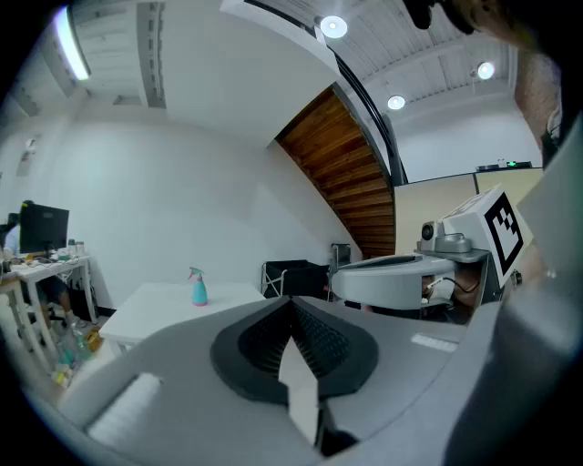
- Between the spot at (371, 240) and the spot at (394, 238), what's closest to the camera? Use a full sentence.
- Comparing the spot at (371, 240) and the spot at (394, 238), the smaller distance from the camera belongs to the spot at (394, 238).
- From this vantage point, how far off is the spot at (226, 146)? Tell me briefly.
- The depth of the spot at (226, 146) is 1.46 meters.
- Depth estimate for the spot at (257, 156), please. Use a full sentence.
- From the viewpoint of this photo, the spot at (257, 156) is 1.71 meters away.
- does the spot at (338, 287) sit further than 0.2 meters away from the lens
Write 1 for yes and 0 for no.
- 0
- Depth of the spot at (305, 241) minus depth of the spot at (263, 108)? Use a full sentence.
- Relative to the camera, the spot at (305, 241) is deeper than the spot at (263, 108) by 1.06 meters.
- How long would a straight line from the spot at (371, 240) to the spot at (263, 108) be? Use a full sentence.
- The actual distance between the spot at (371, 240) and the spot at (263, 108) is close to 3.05 meters.
